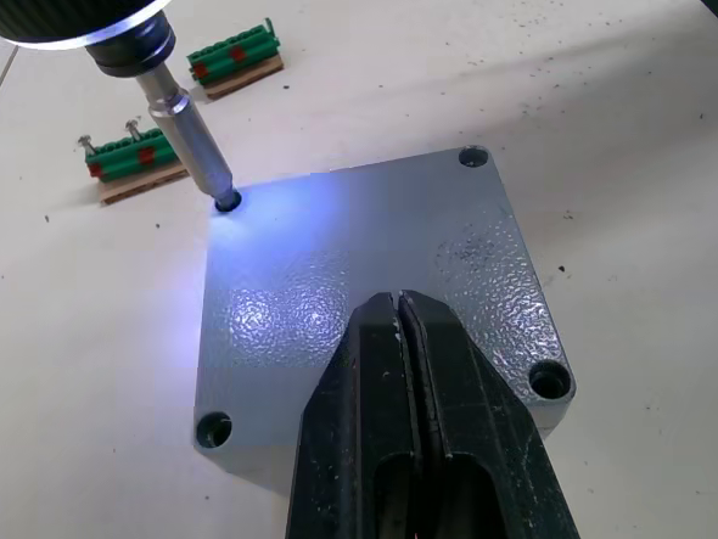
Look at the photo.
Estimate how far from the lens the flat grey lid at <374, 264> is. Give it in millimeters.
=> 112
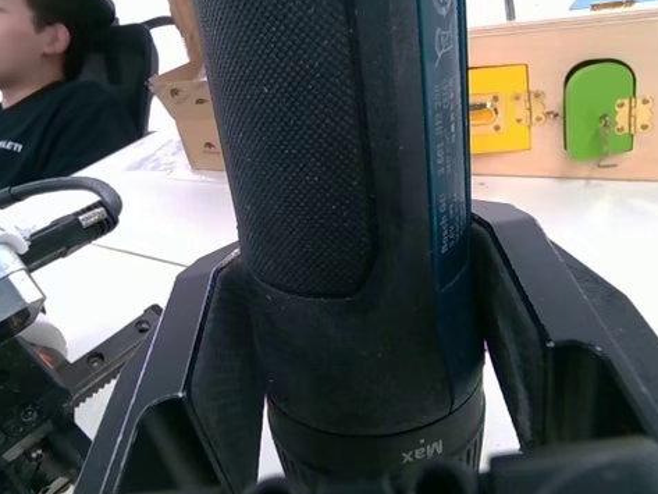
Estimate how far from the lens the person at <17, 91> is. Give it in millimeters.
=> 990
